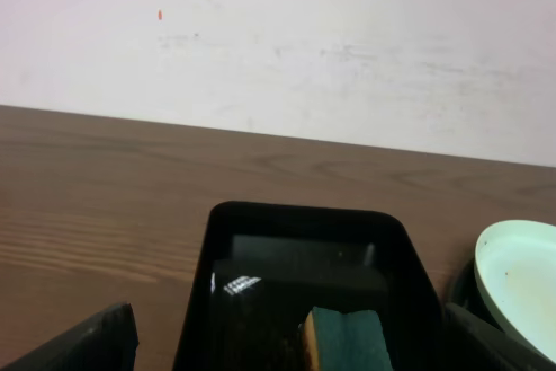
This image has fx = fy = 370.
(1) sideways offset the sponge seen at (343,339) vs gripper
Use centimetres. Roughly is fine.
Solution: right by 4 centimetres
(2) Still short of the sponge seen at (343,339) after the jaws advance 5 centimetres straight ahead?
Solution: yes
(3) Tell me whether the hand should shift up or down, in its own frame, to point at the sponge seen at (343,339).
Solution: down
